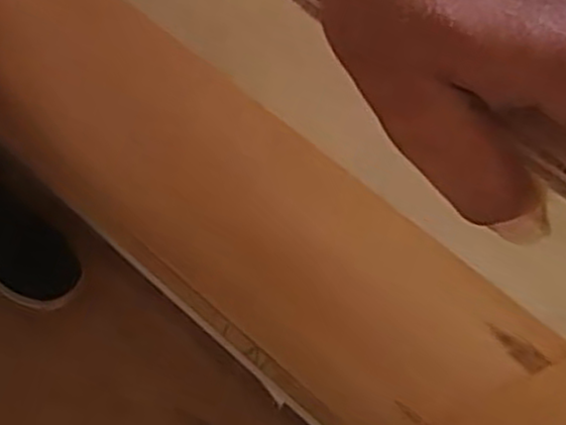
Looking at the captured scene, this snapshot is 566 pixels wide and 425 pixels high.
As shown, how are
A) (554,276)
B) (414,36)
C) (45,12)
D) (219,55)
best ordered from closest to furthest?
(414,36), (554,276), (219,55), (45,12)

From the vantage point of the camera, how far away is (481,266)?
28.5 cm

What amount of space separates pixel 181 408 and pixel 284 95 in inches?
25.28

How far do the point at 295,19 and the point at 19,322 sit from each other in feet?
2.459

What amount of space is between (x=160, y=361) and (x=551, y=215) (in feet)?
2.346

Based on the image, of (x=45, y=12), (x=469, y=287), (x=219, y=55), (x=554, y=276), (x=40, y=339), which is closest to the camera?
(x=554, y=276)

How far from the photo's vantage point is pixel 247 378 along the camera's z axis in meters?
0.872

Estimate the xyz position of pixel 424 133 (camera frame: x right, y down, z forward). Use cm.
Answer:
(3.8, -2.1, 21.0)

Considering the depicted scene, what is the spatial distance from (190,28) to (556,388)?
233 millimetres

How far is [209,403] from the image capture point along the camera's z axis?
2.841ft

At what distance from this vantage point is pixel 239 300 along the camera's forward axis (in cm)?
74.4

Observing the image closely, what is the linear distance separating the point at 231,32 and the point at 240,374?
63.8 cm

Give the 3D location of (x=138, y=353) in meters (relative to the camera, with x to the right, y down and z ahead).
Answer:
(-0.169, 0.165, 0.892)

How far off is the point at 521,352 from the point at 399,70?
0.205 meters

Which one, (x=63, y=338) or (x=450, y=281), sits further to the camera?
(x=63, y=338)

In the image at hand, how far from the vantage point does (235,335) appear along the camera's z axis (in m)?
0.834

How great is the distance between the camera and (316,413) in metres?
0.809

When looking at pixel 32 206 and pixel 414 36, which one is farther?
pixel 32 206

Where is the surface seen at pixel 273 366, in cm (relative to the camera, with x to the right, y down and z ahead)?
(-1.0, 16.4, 82.0)

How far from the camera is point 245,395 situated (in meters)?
0.865

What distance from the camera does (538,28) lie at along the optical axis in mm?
190

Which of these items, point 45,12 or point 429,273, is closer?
point 429,273

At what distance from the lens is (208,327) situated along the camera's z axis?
86.7 centimetres
